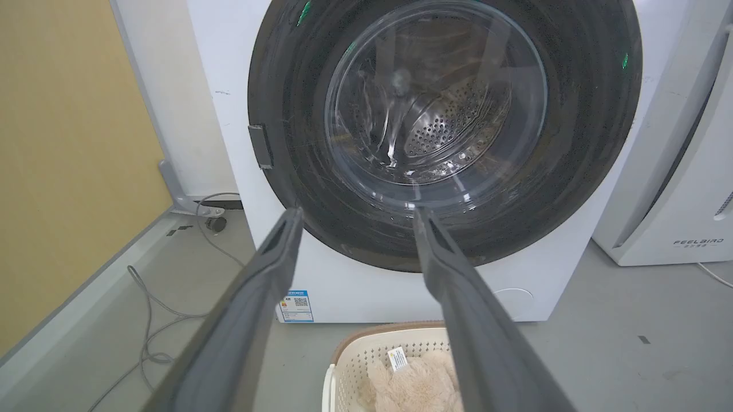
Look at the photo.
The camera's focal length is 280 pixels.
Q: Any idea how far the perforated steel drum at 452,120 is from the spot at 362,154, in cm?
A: 15.1 cm
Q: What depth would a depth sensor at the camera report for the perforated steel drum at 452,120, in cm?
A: 43.3 cm
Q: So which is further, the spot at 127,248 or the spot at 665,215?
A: the spot at 127,248
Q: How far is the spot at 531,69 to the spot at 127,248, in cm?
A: 112.6 cm
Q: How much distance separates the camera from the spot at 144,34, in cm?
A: 80.2 cm
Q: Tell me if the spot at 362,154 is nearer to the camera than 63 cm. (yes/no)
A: yes
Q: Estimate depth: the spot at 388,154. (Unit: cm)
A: 46.3 cm
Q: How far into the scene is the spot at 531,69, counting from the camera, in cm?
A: 36.1 cm
